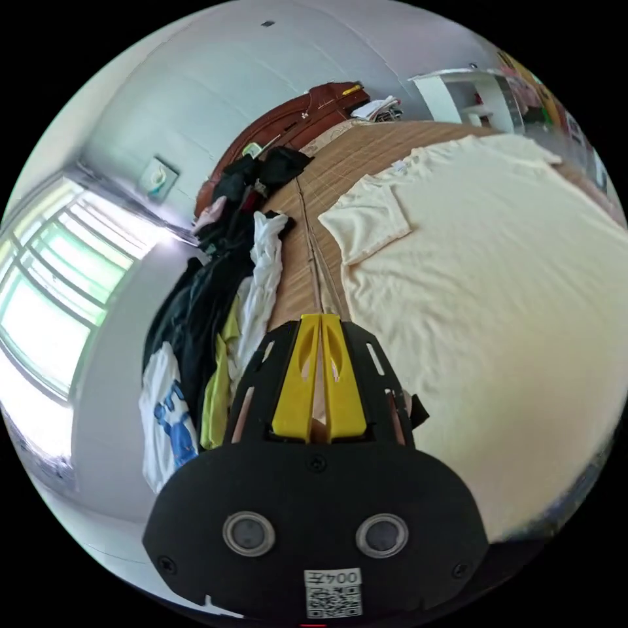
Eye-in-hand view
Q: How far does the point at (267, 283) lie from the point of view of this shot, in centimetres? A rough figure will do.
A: 45 cm.
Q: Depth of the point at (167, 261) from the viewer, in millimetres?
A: 1678 mm.
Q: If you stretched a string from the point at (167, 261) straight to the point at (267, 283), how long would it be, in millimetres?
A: 2104 mm.
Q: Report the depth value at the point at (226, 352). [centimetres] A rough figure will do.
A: 41 cm.
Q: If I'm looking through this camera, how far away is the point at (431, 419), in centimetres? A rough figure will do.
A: 14 cm.
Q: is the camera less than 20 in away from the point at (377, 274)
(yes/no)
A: Yes.
